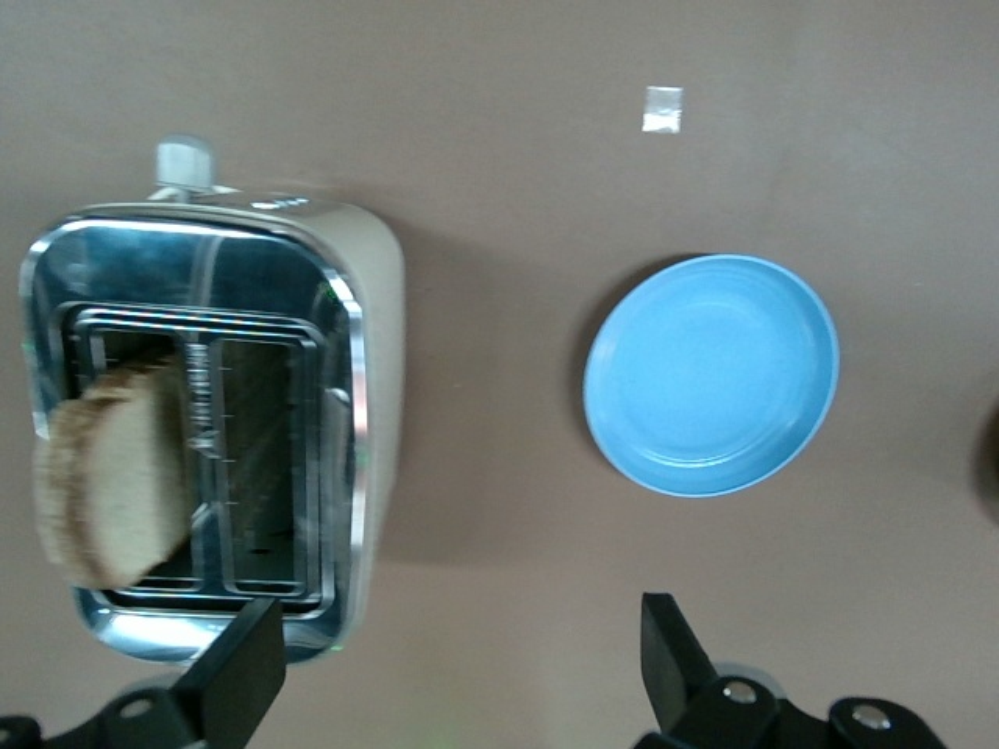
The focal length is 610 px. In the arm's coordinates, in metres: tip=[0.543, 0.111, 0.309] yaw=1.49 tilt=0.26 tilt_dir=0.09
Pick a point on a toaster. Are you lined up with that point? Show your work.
Toaster: at (272, 292)
Where the gripper would land: (470, 322)
Offset right in the image ~ -0.084 m
Offset up in the image ~ 0.063 m
Image right, in the arm's axes = (cos(yaw), sin(yaw)) = (cos(1.49), sin(1.49)) = (0.081, 0.997)
Image up, in the arm's axes = (-sin(yaw), cos(yaw)) = (-0.997, 0.081)
Move = offset right * image right + offset up * image up = -0.084 * (0.081, 0.997) + 0.063 * (-0.997, 0.081) = (-0.070, -0.079) m
Target = tip + move = (0.543, 0.111) + (-0.070, -0.079) = (0.473, 0.032) m
Distance to move = sqrt((-0.070)**2 + (-0.079)**2) = 0.106 m
Lined up (within 0.02 m)? 0.106 >= 0.02, so no
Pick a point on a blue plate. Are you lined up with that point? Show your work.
Blue plate: at (712, 367)
Where the gripper would land: (470, 322)
Offset right in the image ~ 0.190 m
Offset up in the image ~ -0.040 m
Image right, in the arm's axes = (cos(yaw), sin(yaw)) = (cos(1.49), sin(1.49)) = (0.081, 0.997)
Image up, in the arm's axes = (-sin(yaw), cos(yaw)) = (-0.997, 0.081)
Move = offset right * image right + offset up * image up = 0.190 * (0.081, 0.997) + (-0.040) * (-0.997, 0.081) = (0.055, 0.186) m
Target = tip + move = (0.543, 0.111) + (0.055, 0.186) = (0.598, 0.297) m
Distance to move = sqrt(0.055**2 + 0.186**2) = 0.194 m
Lined up (within 0.02 m)? 0.194 >= 0.02, so no
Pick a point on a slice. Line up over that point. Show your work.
Slice: at (113, 495)
Where the gripper would land: (470, 322)
Offset right in the image ~ -0.157 m
Offset up in the image ~ -0.020 m
Image right, in the arm's axes = (cos(yaw), sin(yaw)) = (cos(1.49), sin(1.49)) = (0.081, 0.997)
Image up, in the arm's axes = (-sin(yaw), cos(yaw)) = (-0.997, 0.081)
Move = offset right * image right + offset up * image up = -0.157 * (0.081, 0.997) + (-0.020) * (-0.997, 0.081) = (0.007, -0.158) m
Target = tip + move = (0.543, 0.111) + (0.007, -0.158) = (0.550, -0.047) m
Distance to move = sqrt(0.007**2 + (-0.158)**2) = 0.158 m
Already lined up (within 0.02 m)? 0.158 >= 0.02, so no
